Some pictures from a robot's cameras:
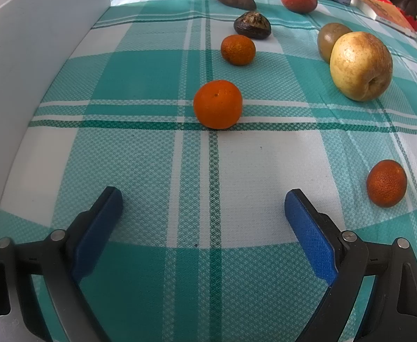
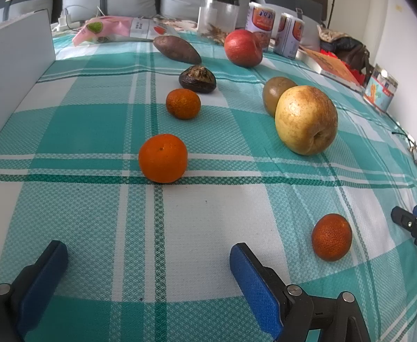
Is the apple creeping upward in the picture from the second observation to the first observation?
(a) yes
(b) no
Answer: a
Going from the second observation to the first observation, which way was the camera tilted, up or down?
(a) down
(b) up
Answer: a
